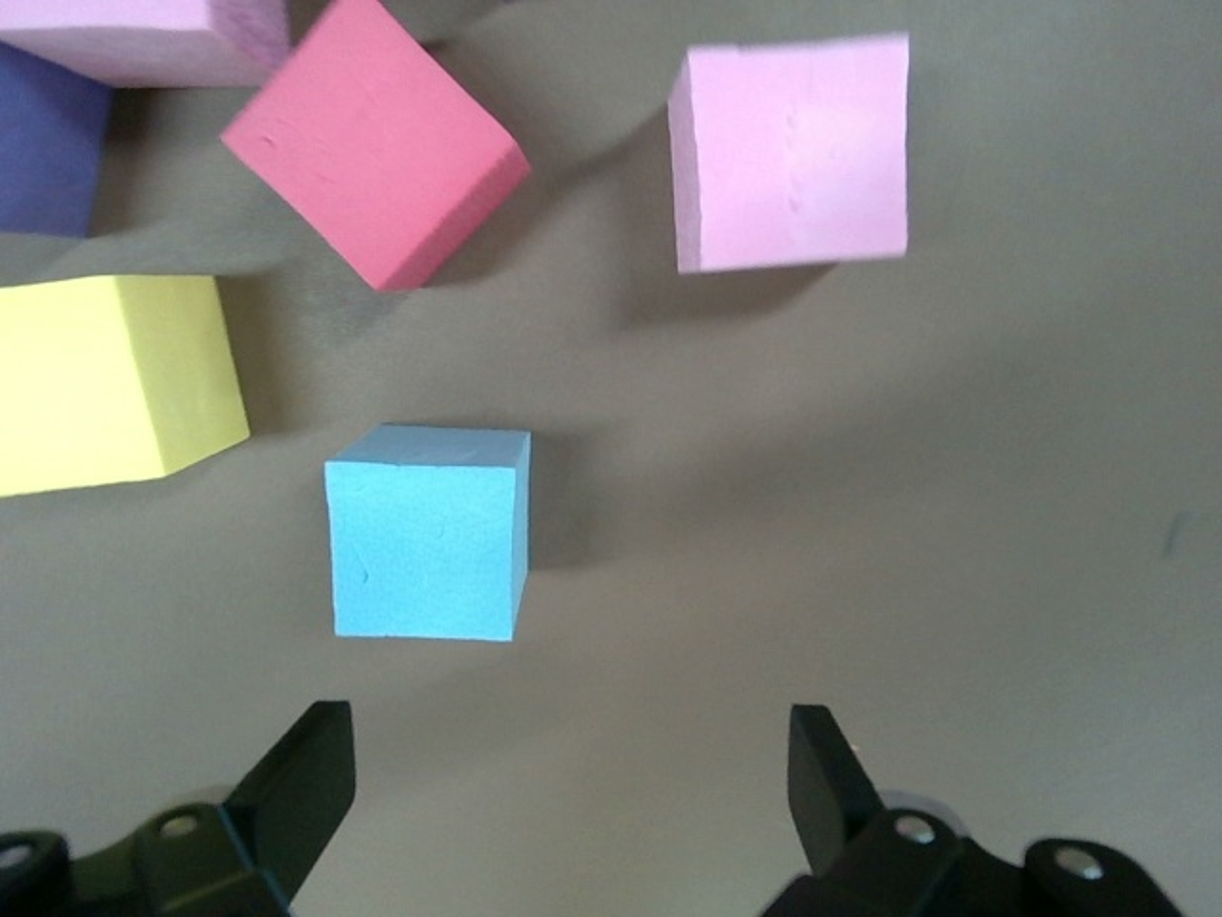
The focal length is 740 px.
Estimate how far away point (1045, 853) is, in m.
0.098
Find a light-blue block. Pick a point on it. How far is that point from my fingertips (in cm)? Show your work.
Where the fingertips would meet: at (570, 746), depth ~ 16.4 cm
Light-blue block: at (426, 501), depth ~ 23.0 cm
Forward = object depth - fingertip depth = 23.0 - 16.4 = 6.6 cm
Right of the fingertips ~ -4.9 cm
Down from the fingertips ~ -5.1 cm
Total distance = sqrt(forward**2 + right**2 + down**2) = sqrt(6.6**2 + (-4.9)**2 + (-5.1)**2) = 9.7 cm
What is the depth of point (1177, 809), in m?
0.345
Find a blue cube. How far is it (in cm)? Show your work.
Position in the image: (52, 109)
Edges: (56, 65), (56, 234)
Apparent span = 234 - 65 = 169 px
Physical span ~ 5.3 cm
Distance from the camera = focal length * physical span / apparent span = 740 * 5.3 / 169 = 23.2 cm
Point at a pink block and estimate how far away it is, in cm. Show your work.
Position in the image: (363, 132)
Edges: (305, 219), (446, 73)
Apparent span = sqrt((446 - 305)**2 + (219 - 73)**2) = 203 px
Physical span ~ 5.7 cm
Distance from the camera = focal length * physical span / apparent span = 740 * 5.7 / 203 = 20.8 cm
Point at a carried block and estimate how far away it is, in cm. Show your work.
Position in the image: (117, 363)
Edges: (102, 278), (126, 481)
Apparent span = sqrt((126 - 102)**2 + (481 - 278)**2) = 204 px
Physical span ~ 6.1 cm
Distance from the camera = focal length * physical span / apparent span = 740 * 6.1 / 204 = 22.1 cm
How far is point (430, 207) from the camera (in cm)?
21.3
